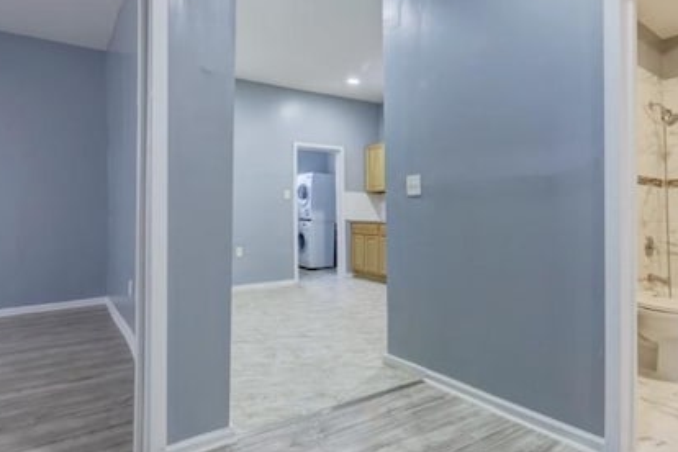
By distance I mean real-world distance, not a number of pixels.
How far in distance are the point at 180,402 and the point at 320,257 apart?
5.76 metres

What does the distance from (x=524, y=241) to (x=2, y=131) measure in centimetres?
462

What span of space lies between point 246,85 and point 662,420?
5369mm

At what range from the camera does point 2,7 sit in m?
3.78

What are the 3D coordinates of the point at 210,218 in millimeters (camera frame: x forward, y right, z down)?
(1816, -499, -31)

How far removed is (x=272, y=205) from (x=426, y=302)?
12.4ft

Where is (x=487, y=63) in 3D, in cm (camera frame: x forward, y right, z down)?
(205, 72, -78)

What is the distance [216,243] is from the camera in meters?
1.84

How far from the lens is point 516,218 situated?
1932 mm

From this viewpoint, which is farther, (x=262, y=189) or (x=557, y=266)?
(x=262, y=189)

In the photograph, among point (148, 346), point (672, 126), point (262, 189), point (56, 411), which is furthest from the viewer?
point (262, 189)

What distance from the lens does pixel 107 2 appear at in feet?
12.0

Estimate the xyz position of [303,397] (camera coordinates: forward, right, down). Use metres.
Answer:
(2.32, -0.17, 0.88)

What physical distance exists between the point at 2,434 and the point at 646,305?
3.20 m

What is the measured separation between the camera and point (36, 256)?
14.7 ft

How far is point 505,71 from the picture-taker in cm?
197

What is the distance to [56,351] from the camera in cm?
325

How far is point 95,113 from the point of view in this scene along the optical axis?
4725 mm

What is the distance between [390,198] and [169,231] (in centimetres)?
137

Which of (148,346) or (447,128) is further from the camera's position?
(447,128)

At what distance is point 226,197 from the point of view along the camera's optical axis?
1852 mm

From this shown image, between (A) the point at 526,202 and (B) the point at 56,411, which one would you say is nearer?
(A) the point at 526,202

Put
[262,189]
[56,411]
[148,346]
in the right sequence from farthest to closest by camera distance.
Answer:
[262,189]
[56,411]
[148,346]
